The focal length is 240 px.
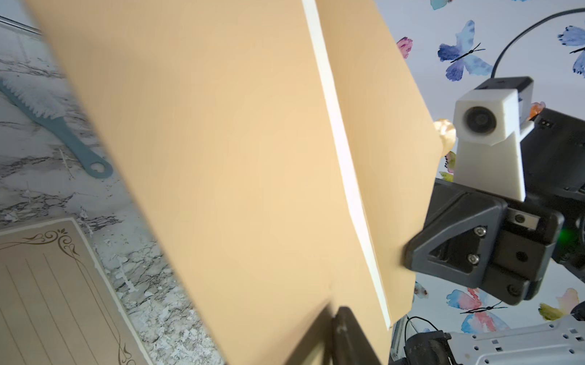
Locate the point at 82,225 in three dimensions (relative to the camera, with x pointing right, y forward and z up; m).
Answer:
(-0.241, 0.288, -0.046)

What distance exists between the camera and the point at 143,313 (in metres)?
0.280

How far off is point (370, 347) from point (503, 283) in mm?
146

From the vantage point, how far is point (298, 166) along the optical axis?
3.01 inches

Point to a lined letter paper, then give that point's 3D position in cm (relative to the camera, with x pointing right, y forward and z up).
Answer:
[24, 294], at (-23.8, 22.5, -9.2)

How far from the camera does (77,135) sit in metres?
0.345

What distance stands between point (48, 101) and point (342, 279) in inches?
17.84

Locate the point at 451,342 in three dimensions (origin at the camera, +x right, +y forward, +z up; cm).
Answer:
(25.2, 38.1, -23.6)

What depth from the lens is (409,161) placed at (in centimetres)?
12.6

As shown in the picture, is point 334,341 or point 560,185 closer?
point 334,341

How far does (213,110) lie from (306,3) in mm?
59

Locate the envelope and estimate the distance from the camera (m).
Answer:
(212, 144), 0.051 m

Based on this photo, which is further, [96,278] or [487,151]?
[96,278]

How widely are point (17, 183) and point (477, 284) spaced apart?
17.19 inches

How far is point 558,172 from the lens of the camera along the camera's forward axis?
0.584ft

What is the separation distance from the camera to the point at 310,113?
8.2cm

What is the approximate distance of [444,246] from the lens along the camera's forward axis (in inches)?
6.22

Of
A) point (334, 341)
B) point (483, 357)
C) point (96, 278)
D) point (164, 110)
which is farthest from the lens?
point (483, 357)

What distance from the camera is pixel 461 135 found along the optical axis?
6.33 inches
